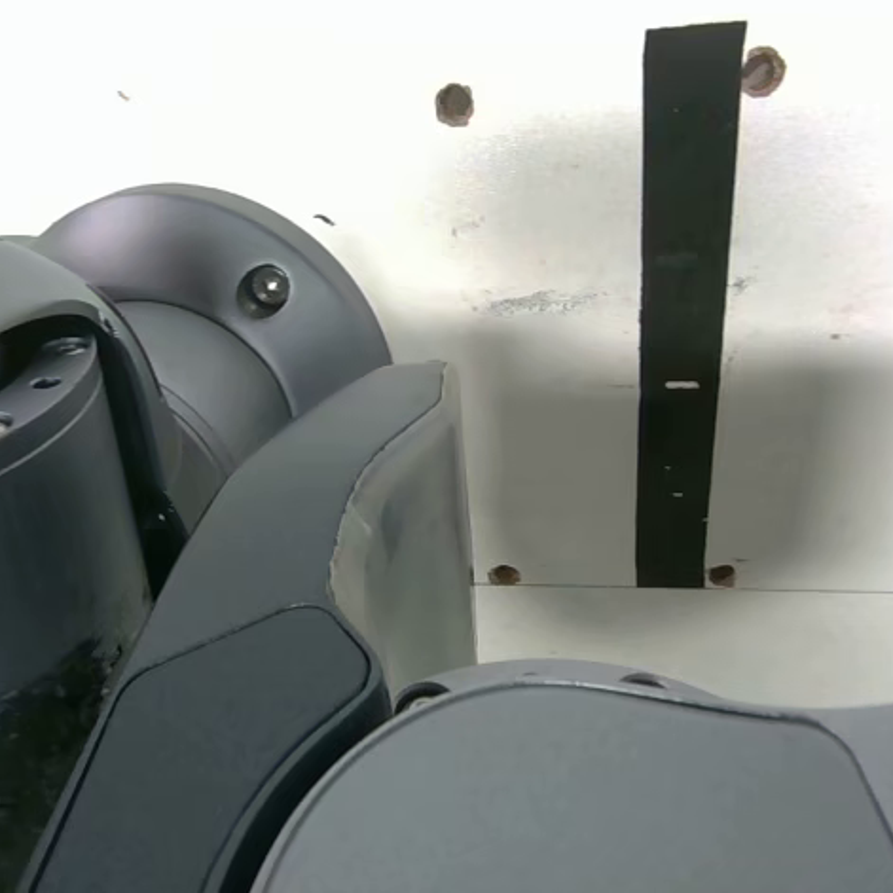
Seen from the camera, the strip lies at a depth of 17.9 cm.
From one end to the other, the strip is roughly 14.8 cm.
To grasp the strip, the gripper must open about 2.0 cm.
